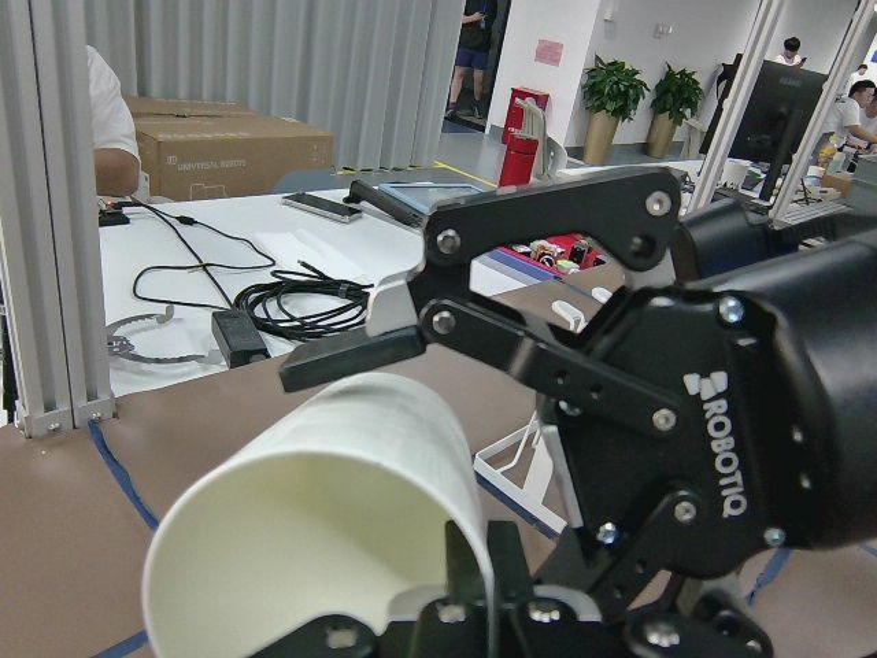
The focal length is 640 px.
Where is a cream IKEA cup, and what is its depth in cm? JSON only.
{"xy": [318, 521], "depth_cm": 19.7}
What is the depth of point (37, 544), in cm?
42.3
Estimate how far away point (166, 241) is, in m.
1.076
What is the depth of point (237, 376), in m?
0.635
